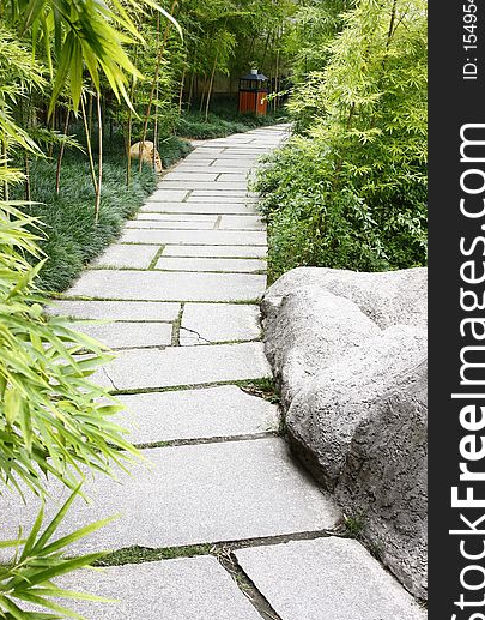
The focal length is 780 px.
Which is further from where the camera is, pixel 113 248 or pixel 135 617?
pixel 113 248

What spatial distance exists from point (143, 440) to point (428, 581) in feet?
3.50

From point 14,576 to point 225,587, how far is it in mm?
870

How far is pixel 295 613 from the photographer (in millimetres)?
1689

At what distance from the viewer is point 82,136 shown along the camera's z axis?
8.10 metres

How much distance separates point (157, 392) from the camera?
2.83 metres

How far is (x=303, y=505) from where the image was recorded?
7.03ft

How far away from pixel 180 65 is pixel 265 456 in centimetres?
765

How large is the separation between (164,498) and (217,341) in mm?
1322

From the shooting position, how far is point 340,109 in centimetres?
403

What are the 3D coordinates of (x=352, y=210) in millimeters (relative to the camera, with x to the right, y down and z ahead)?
(582, -525, 4106)

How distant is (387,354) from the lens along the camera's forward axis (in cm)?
234

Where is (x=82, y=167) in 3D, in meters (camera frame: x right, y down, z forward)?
(-1.40, -1.24, 6.74)

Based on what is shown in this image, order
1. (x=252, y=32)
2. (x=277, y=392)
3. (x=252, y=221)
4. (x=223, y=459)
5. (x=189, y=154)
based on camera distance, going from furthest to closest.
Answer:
(x=252, y=32)
(x=189, y=154)
(x=252, y=221)
(x=277, y=392)
(x=223, y=459)

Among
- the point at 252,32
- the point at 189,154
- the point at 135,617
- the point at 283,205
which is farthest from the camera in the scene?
the point at 252,32

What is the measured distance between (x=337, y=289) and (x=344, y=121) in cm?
117

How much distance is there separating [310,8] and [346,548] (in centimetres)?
543

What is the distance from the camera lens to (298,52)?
673cm

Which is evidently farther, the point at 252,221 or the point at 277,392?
the point at 252,221

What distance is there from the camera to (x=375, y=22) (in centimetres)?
384

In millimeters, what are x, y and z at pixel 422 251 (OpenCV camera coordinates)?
(978, -320, 4244)

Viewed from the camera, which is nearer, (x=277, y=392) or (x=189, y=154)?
(x=277, y=392)

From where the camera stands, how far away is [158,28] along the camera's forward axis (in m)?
6.80
